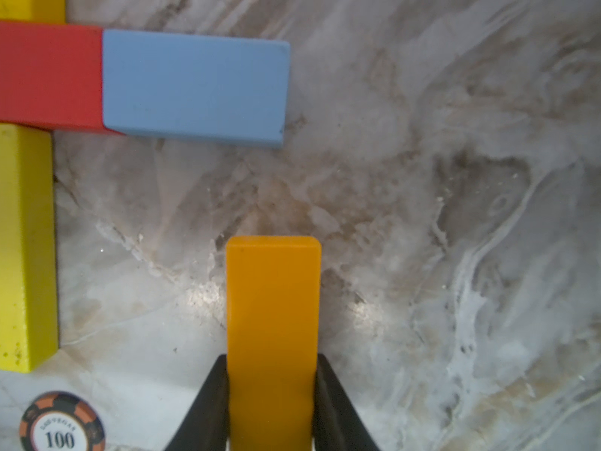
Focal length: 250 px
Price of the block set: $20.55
1. Distance of the long amber-orange block at 274,297 relative to the marble tabletop at 462,195? Report lengths in cm.
About 7.8 centimetres apart.
2. Give the depth of the surface at 62,242 relative to the camera. Report lengths in cm.
The depth is 9.5 centimetres.
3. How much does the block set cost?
The block set costs $20.55.
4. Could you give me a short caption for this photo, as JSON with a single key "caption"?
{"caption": "Colorful blocks on a marbled surface"}
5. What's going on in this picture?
A dark gripper is positioned around an orange block on a marbled surface, with red, blue and yellow blocks and a round chip nearby.
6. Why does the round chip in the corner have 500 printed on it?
It says 100, not 500.
